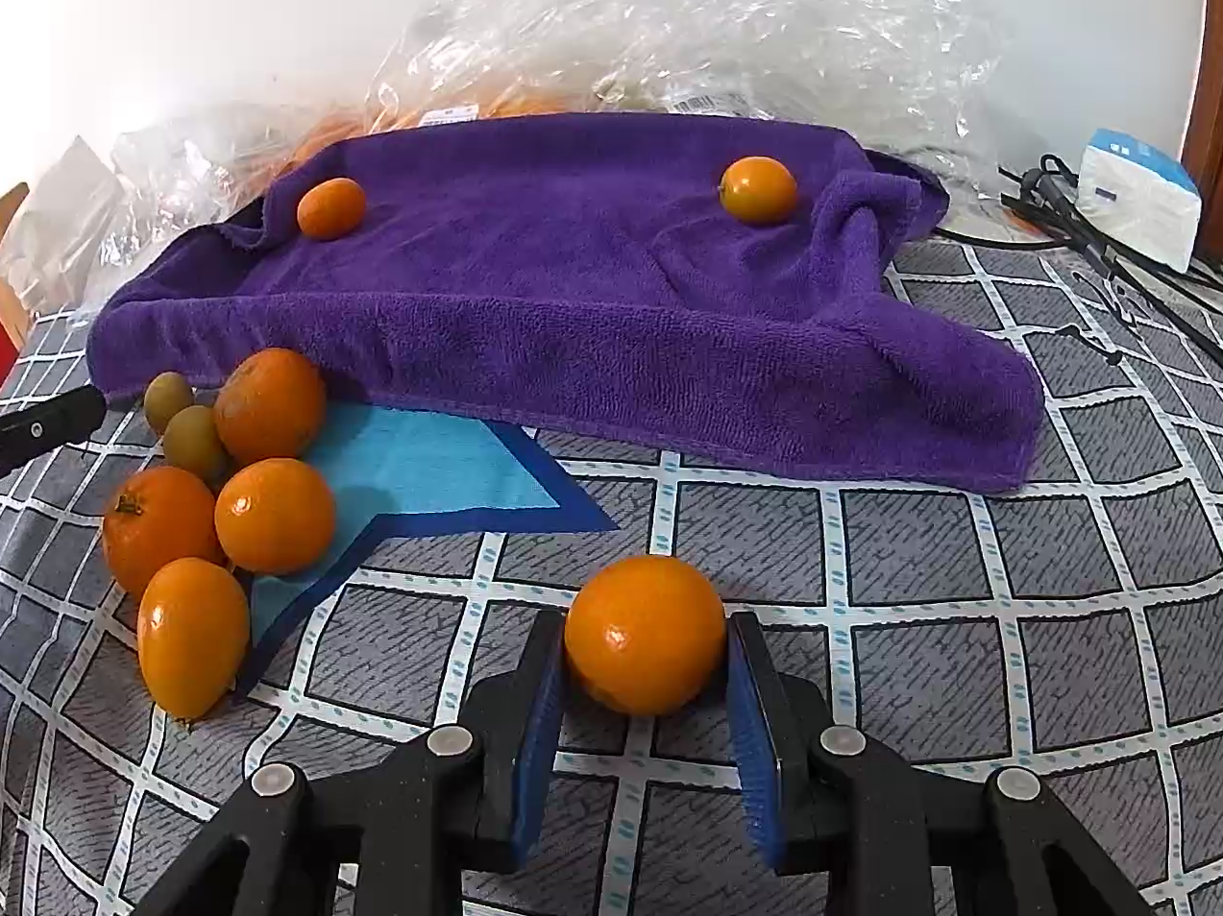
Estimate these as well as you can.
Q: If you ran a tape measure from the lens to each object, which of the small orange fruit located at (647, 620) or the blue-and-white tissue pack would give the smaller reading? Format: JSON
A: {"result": "the small orange fruit"}
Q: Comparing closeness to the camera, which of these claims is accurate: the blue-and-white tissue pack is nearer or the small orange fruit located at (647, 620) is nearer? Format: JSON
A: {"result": "the small orange fruit is nearer"}
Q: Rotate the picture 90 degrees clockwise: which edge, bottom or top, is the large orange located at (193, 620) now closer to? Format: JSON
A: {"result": "top"}
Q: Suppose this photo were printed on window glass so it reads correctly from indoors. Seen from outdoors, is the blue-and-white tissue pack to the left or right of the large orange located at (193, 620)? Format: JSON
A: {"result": "left"}
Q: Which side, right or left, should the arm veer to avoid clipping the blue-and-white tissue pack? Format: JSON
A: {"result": "left"}
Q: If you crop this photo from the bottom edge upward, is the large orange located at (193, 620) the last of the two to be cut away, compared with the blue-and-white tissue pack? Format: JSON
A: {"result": "no"}
